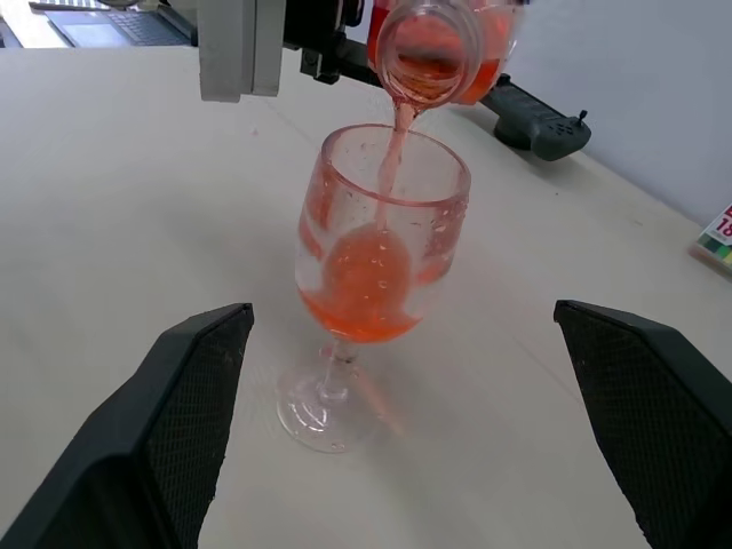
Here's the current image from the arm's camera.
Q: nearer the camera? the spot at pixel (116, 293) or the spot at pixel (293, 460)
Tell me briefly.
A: The spot at pixel (293, 460), by the look of it.
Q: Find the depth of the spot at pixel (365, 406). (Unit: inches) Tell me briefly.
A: 11.2 inches from the camera.
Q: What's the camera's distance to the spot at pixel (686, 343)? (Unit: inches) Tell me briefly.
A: About 2.9 inches from the camera.
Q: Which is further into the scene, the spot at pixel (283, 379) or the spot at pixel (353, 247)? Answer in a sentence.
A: That's the spot at pixel (283, 379).
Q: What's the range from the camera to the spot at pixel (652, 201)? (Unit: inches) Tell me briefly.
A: 23.0 inches.
